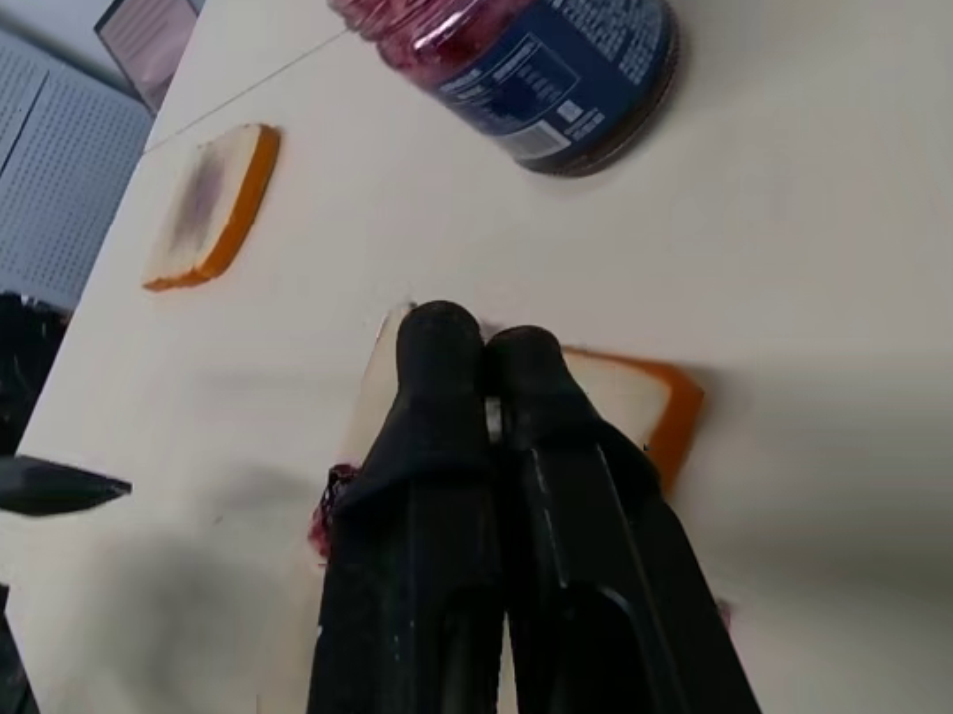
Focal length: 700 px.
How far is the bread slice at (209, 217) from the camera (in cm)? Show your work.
Physical size: about 10.6 cm
Opposite edges: (182, 285), (247, 126)
Apparent size = sqrt((247 - 182)^2 + (285 - 126)^2) = 172 px
Distance = focal length * physical size / apparent size = 700 * 10.6 / 172 = 43.1 cm
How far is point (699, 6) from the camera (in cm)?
19.2
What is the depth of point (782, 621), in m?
0.12
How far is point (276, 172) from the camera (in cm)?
40.0
